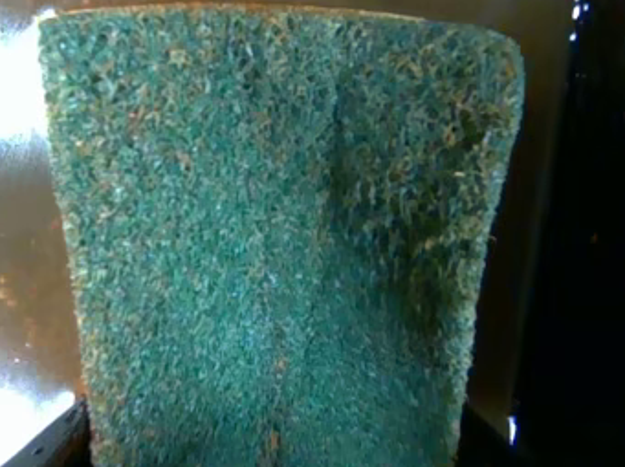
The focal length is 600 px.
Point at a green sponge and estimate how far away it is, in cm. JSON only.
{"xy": [281, 136], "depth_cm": 6.4}
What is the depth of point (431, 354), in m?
0.07
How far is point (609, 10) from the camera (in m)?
0.09
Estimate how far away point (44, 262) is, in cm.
9.2
